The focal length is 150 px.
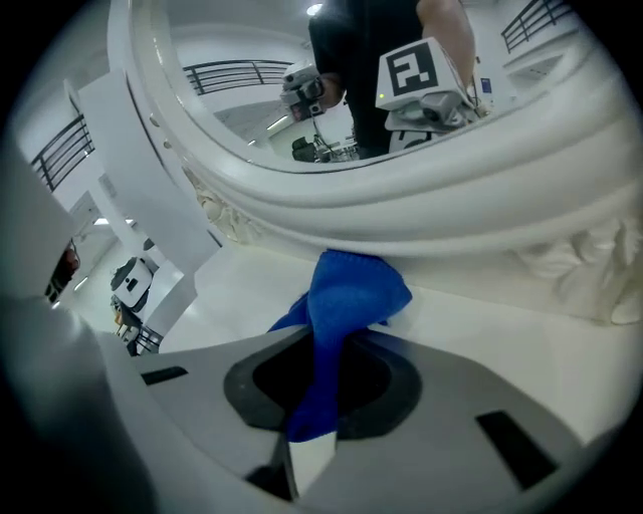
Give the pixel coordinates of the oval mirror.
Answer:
(422,192)

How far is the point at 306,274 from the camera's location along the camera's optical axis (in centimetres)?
18.8

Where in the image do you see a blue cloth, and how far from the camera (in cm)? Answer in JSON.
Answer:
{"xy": [347, 302], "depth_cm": 9.6}

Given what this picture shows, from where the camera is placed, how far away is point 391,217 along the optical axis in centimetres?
7.8

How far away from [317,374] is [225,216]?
267 mm

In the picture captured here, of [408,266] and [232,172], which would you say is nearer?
[408,266]

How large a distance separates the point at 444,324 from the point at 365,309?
0.069 metres

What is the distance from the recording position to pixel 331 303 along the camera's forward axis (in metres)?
0.097

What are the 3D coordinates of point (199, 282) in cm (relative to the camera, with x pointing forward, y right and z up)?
(27.1, -27.1, -6.3)

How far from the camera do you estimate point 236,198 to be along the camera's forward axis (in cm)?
14.7

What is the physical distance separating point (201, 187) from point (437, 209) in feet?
1.132

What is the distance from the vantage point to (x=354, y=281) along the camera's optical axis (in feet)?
0.337

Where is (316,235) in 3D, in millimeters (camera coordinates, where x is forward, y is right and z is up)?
(122, -6, 15)

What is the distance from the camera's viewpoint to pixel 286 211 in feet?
0.393

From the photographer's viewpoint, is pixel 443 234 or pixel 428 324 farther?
pixel 428 324

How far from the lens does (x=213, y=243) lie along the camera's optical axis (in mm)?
722

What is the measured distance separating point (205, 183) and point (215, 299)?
0.179 m

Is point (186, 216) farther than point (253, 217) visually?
Yes

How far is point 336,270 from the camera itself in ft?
0.359
